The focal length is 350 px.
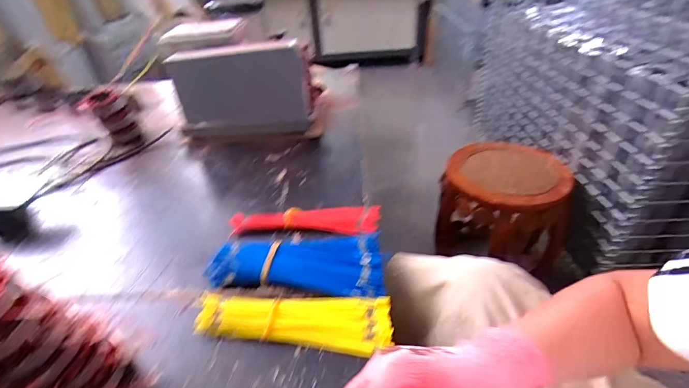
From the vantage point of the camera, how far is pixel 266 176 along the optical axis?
73.5cm

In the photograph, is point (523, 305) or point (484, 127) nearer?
point (523, 305)

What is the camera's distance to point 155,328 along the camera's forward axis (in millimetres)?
450

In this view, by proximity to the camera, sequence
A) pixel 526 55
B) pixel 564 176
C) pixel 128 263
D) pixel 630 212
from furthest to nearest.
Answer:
pixel 526 55 > pixel 564 176 > pixel 630 212 > pixel 128 263

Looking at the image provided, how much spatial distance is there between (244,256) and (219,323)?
9.1cm

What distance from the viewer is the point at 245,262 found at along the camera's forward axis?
480 mm

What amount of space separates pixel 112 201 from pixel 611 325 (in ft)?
2.750

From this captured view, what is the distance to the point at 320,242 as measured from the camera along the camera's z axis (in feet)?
1.687

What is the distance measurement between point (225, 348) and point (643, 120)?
0.877 metres

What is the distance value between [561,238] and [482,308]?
27.73 inches

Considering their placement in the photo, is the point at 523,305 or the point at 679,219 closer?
the point at 523,305

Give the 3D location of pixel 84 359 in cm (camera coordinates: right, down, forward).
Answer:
(-26.9, 17.0, 36.3)

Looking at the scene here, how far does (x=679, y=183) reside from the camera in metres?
0.724

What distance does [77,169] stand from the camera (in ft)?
2.664

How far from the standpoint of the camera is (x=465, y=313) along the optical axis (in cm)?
44.4

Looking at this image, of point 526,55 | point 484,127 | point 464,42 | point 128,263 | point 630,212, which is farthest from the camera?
point 464,42

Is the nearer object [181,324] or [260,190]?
[181,324]

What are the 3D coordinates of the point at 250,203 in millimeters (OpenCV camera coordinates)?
(-177, 18, 661)

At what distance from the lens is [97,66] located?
1860mm

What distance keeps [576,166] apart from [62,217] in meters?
1.211

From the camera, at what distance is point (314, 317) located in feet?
1.410

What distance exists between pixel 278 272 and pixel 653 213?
2.688 ft

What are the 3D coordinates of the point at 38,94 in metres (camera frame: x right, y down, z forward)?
(-0.959, -0.309, 1.098)
